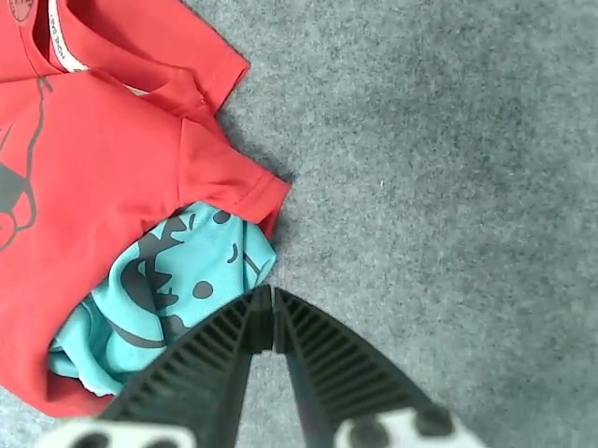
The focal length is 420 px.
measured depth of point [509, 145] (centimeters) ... 23.9
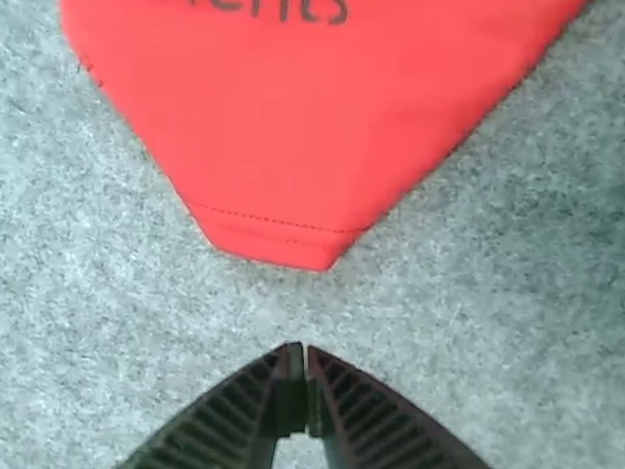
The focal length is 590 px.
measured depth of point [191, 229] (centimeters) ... 21.8
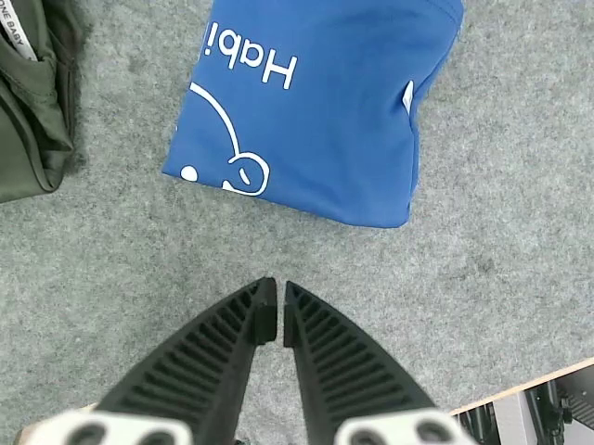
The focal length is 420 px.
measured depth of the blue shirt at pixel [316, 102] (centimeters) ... 25.3
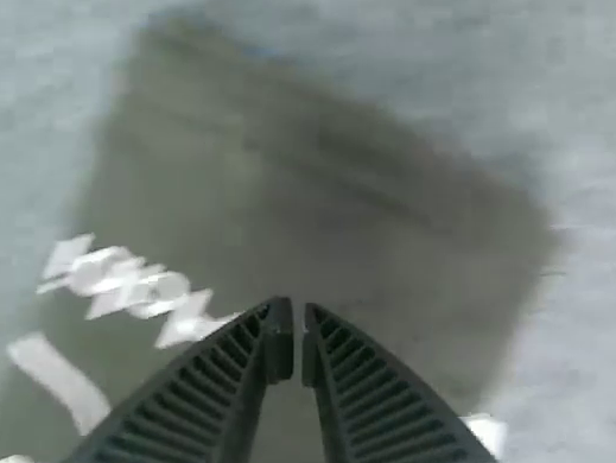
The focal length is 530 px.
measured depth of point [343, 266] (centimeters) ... 21.0
